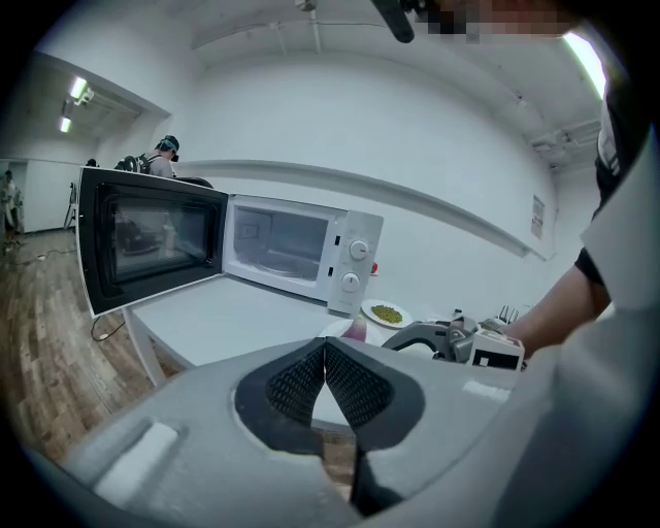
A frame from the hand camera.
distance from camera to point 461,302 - 1.5 meters.
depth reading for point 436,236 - 1.4 meters.
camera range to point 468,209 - 1.2 meters.
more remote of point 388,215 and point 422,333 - Point 388,215.
